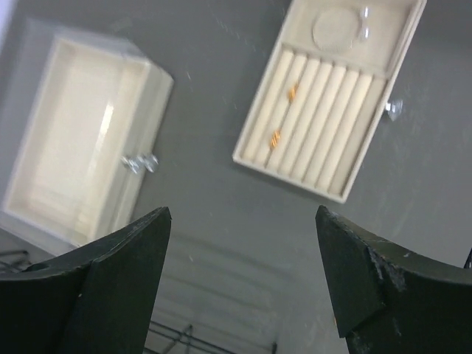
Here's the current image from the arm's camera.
**Question:** Robot self-check: advance 6 inches in gripper direction; still short of the beige jewelry tray near (340, 51)?
A) Yes
B) No
**Answer:** A)

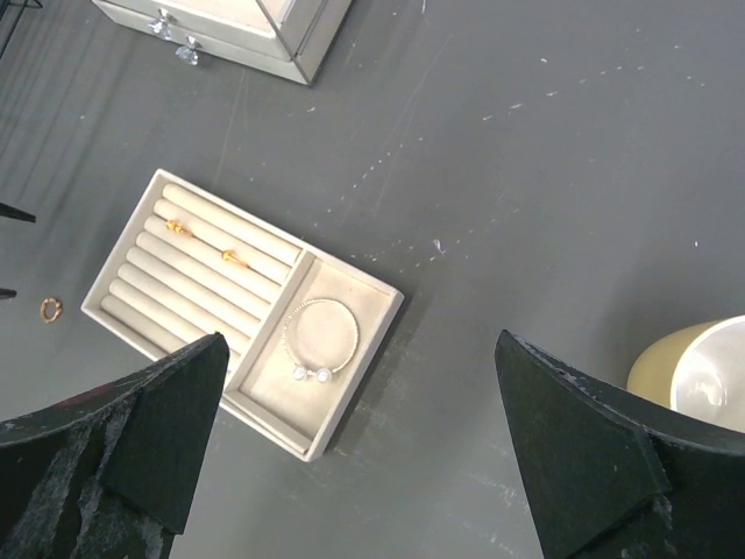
**Question:** Robot self-check: advance 6 inches in gripper direction; still short of the crystal knob near (187, 52)?
A) Yes
B) No
**Answer:** A)

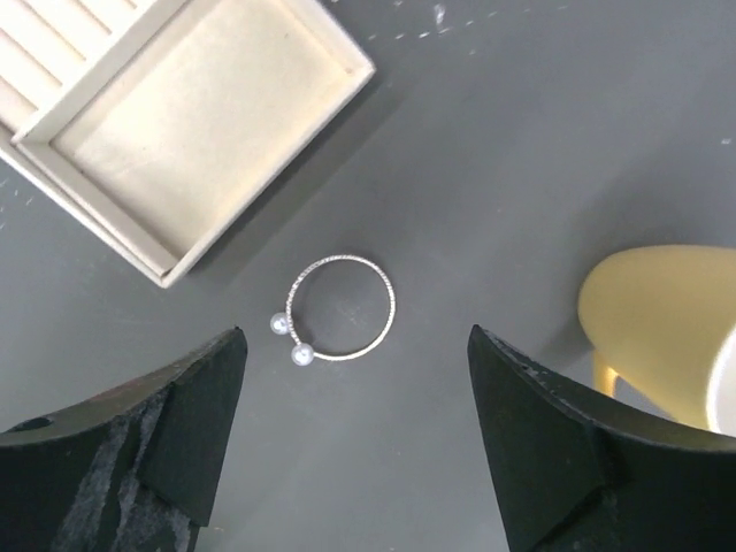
**Question:** Robot self-check: advance 3 inches in gripper direction; still short of the yellow cup?
A) No
B) Yes
**Answer:** A)

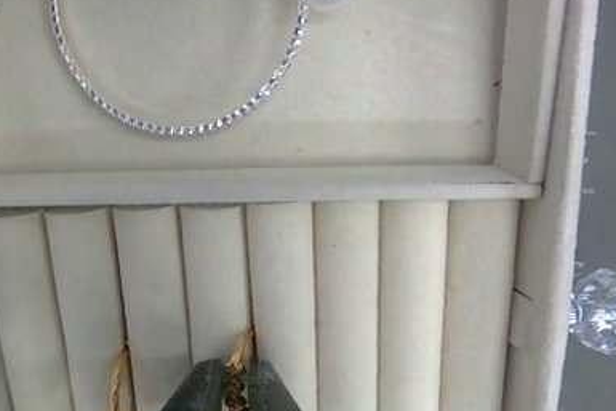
**Question:** Robot self-check: advance 1.6 inches in gripper direction; still short of the beige box case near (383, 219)?
A) No
B) Yes
**Answer:** A)

